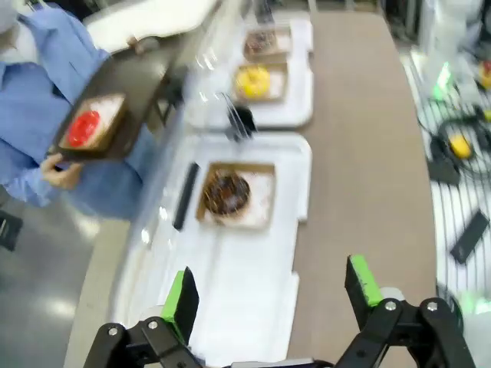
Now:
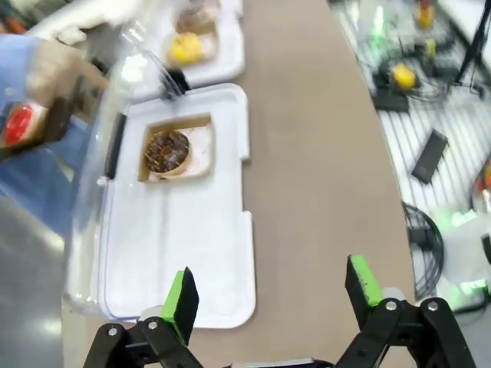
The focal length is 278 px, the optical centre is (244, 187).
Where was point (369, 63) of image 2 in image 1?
[429, 127]
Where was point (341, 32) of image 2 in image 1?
[409, 96]
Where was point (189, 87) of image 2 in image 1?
[255, 129]
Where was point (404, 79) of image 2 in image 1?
[459, 149]
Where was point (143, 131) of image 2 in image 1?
[205, 167]
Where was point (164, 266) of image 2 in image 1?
[206, 305]
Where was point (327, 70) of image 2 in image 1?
[392, 137]
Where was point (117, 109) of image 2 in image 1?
[190, 156]
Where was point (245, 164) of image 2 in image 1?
[301, 224]
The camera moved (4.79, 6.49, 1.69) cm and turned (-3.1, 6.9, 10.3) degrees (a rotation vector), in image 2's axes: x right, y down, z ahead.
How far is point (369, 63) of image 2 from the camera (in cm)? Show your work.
Match in image 1: (429, 127)
Lens distortion: too large to triangulate
Depth ≈ 71.0 cm
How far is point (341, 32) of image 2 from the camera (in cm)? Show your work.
Match in image 1: (409, 96)
Lens distortion: too large to triangulate
Depth ≈ 59.2 cm
